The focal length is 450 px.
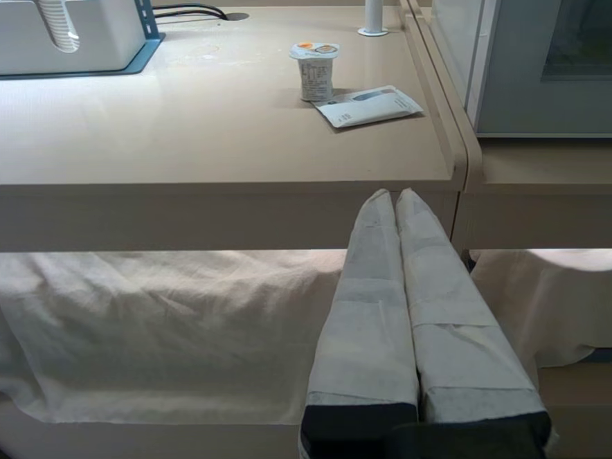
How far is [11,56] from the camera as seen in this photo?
0.71 metres

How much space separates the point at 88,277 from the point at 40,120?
32.2 cm

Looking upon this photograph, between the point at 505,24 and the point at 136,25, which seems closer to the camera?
the point at 505,24

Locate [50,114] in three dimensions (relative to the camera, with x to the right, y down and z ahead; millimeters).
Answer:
(-330, -150, 628)

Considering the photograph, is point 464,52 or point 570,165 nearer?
point 570,165

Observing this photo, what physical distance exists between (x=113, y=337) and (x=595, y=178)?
79.4cm

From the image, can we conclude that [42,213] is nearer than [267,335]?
Yes

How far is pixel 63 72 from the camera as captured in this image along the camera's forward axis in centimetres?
73.3

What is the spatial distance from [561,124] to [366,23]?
18.54 inches

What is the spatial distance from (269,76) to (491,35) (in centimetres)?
35.8

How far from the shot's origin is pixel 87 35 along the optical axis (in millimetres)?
695

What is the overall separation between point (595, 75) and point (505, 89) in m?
0.09

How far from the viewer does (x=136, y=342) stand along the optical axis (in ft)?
2.74

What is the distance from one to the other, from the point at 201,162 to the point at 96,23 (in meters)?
0.34

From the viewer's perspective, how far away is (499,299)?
805mm

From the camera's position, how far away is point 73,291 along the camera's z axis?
2.729 feet

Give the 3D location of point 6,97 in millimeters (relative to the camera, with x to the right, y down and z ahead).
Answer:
(-413, -183, 676)

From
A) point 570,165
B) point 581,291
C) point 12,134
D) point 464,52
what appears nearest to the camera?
point 570,165

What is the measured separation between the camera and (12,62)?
72.0 centimetres

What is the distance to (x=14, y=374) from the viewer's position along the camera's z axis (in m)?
0.87

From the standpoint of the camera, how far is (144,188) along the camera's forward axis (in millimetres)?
488

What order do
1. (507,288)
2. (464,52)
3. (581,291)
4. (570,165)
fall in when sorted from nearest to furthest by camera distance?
(570,165) → (464,52) → (581,291) → (507,288)

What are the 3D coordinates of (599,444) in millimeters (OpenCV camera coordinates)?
(589, 433, 837)
